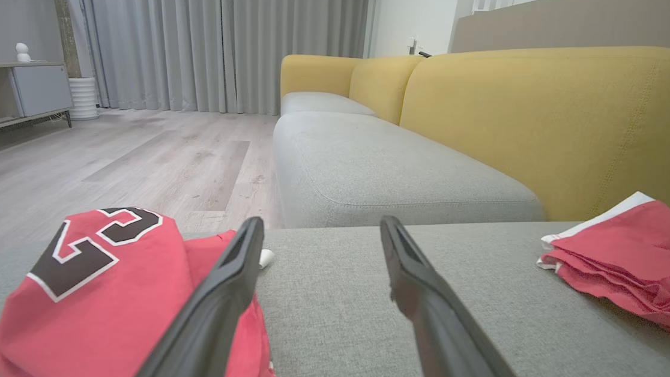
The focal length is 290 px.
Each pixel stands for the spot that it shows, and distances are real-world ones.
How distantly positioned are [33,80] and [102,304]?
261.7cm

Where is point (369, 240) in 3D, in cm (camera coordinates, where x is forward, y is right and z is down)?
(36.4, 4.3, 6.5)

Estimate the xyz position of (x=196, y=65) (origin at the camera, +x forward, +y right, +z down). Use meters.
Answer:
(3.176, -1.511, -1.351)

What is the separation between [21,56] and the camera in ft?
6.27

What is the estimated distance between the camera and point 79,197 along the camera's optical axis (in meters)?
1.16

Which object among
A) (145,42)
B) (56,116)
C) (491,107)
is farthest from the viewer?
(145,42)

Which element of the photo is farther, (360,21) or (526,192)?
(360,21)

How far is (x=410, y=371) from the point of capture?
19.0 cm

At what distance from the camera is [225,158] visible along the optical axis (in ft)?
5.93

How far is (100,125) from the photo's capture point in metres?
2.34

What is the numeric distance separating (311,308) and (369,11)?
11.858 feet

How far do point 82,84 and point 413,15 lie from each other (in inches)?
108.63

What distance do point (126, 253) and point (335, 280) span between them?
0.17m

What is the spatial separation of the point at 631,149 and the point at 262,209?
1095 millimetres

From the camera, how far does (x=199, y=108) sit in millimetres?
3344

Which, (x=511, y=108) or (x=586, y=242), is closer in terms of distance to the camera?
(x=586, y=242)

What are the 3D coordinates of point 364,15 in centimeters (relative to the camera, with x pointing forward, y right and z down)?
(332.4, 32.1, -190.8)

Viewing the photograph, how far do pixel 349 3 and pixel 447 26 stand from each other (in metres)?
1.91

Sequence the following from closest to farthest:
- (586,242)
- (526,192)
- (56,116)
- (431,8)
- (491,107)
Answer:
(586,242) → (526,192) → (491,107) → (431,8) → (56,116)

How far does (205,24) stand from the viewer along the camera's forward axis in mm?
3062

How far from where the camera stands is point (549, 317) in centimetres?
24.6

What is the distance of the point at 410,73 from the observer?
158.5 cm

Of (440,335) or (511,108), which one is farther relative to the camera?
(511,108)
